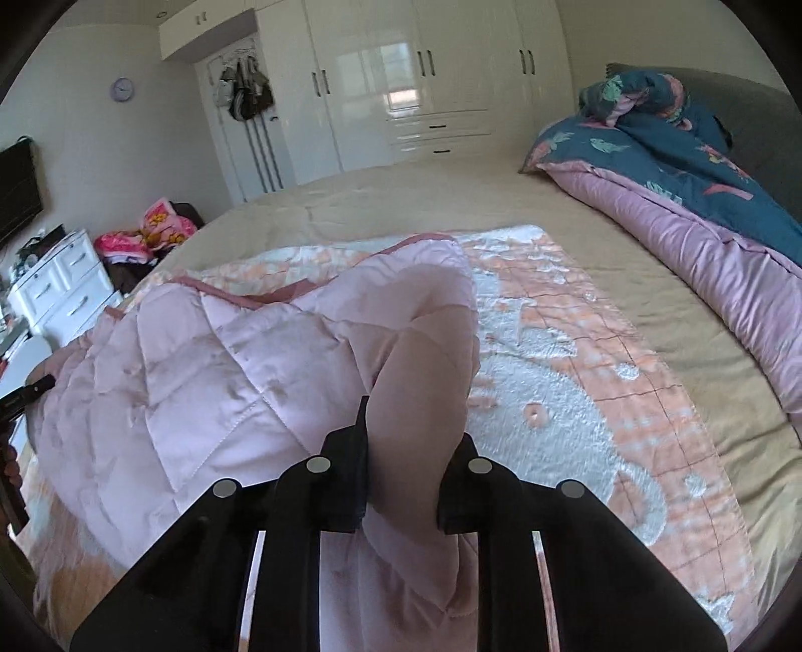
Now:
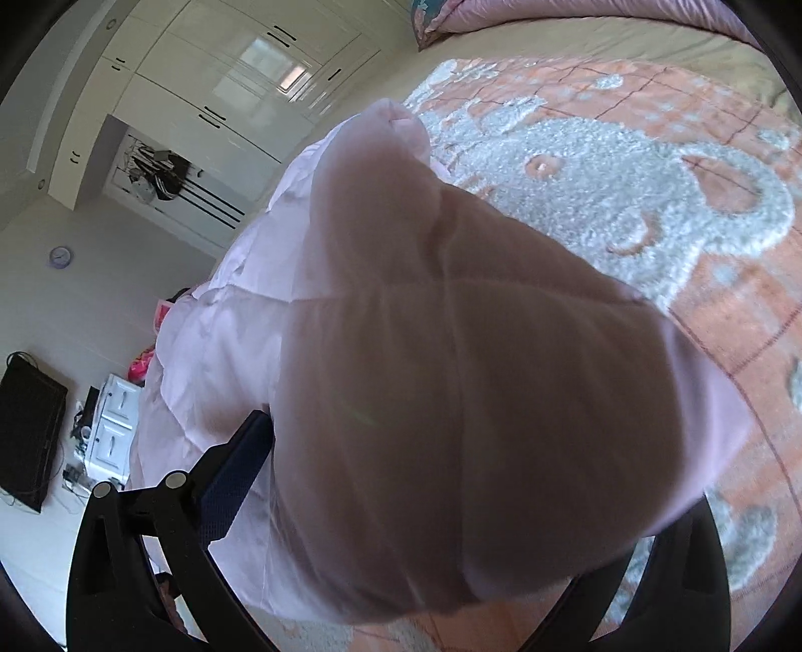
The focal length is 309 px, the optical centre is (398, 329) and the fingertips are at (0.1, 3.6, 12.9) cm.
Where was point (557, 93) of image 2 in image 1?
[588, 352]
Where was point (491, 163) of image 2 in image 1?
[507, 382]
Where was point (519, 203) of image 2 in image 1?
[504, 434]
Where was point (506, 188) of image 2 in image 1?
[504, 414]
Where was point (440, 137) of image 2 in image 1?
[488, 315]
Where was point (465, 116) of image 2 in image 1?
[516, 312]
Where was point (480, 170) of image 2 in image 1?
[497, 381]
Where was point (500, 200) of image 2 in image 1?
[495, 420]
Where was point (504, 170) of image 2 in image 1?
[512, 396]
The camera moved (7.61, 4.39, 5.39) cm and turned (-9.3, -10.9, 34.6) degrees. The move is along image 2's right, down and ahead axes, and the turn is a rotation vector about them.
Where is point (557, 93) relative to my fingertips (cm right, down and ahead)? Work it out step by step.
In image 1: (588, 352)
Lens distortion: too large to triangulate
Estimated depth ~ 16.1 cm
Right of the camera ~ 12.2 cm
Down from the camera ~ -18.3 cm
From the fingertips = (right, down, depth) - fingertips = (12.2, -18.3, 16.1) - (0.1, 3.6, 12.9) = (12.1, -21.9, 3.2) cm
Between the fingers? no
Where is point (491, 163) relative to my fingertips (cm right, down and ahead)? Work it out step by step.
In image 1: (507, 382)
Lens distortion: large, but it has little effect on this depth
Without the rotation = (507, 382) rotated by (9.3, 10.9, -34.6) degrees = (573, 240)
Shift in x = 573 - 491 = 82 px
Pixels from centre = 573 - 398 = 175 px
Depth = (focal length * move right - pixels from centre * move ahead) / shift = (309 * 7.61 - 175 * 5.39) / 82 = (2351.49 - 943.25) / 82 = 1408.24 / 82 = 17.2 cm
Right of the camera ~ 6.0 cm
Down from the camera ~ -10.7 cm
From the fingertips = (right, down, depth) - fingertips = (6.0, -10.7, 17.2) - (0.1, 3.6, 12.9) = (5.9, -14.3, 4.3) cm
Between the fingers? no
